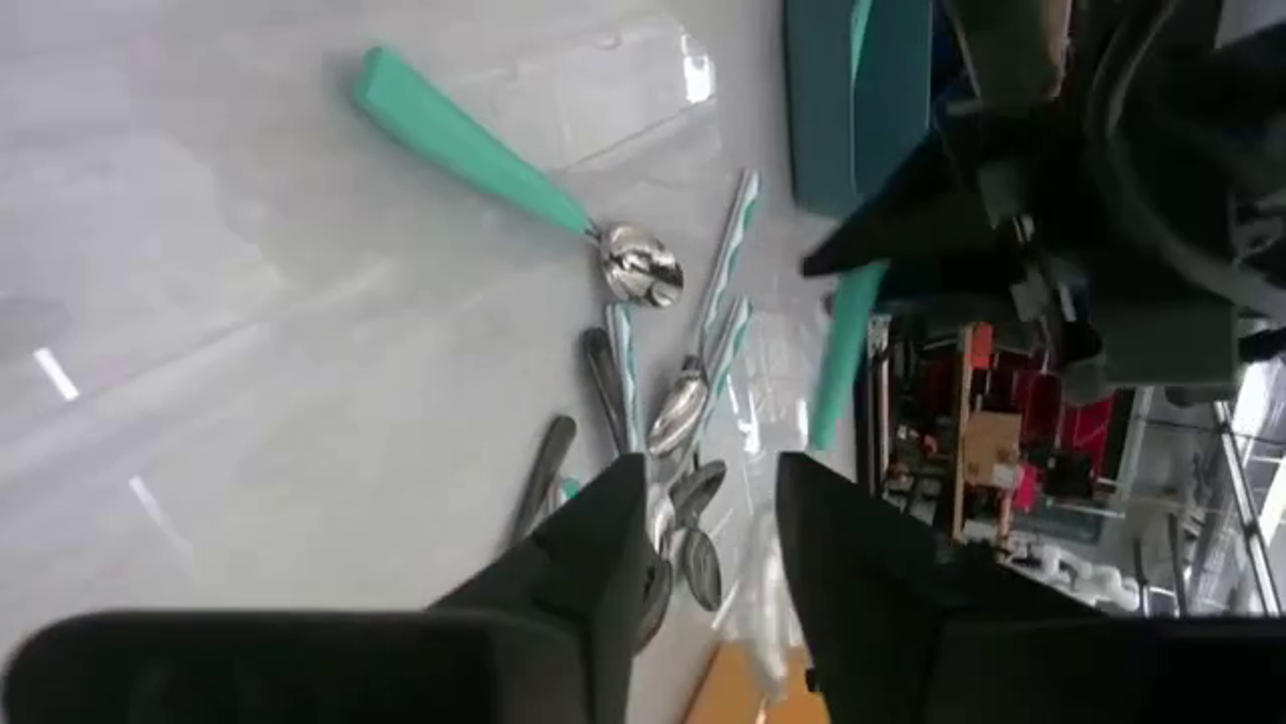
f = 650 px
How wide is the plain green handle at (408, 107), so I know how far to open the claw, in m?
Maybe 0.019 metres.
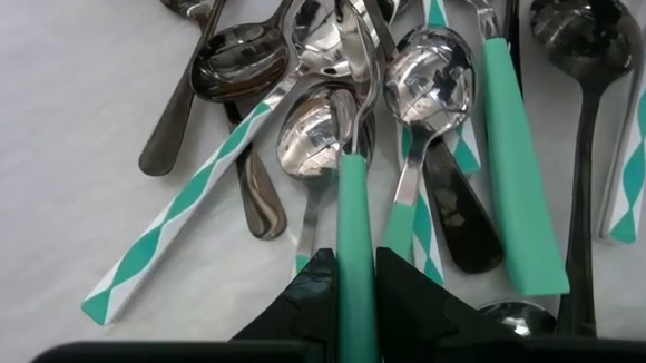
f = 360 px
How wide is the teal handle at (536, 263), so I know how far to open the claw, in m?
Maybe 0.017 metres.
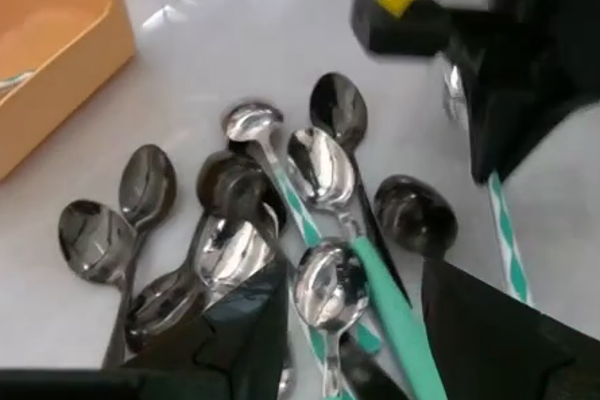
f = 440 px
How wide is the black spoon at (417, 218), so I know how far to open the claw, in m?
Maybe 0.053 metres.
